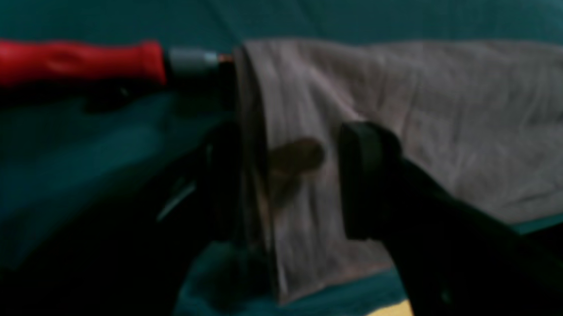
### What's the depth to the shirt at pixel (x=425, y=108)?
5.1 inches

### how far away is point (x=328, y=24) from the shirt at pixel (x=425, y=108)
2.5 inches

### I need to know: is point (x=259, y=47) nearer the camera than point (x=547, y=32) is? Yes or no?
Yes

### Identify whichever of point (x=268, y=193) and point (x=371, y=164) lies farther from the camera.
Point (x=268, y=193)

### Which of these is closer to the viewer: point (x=478, y=150) or point (x=10, y=44)?
Point (x=10, y=44)

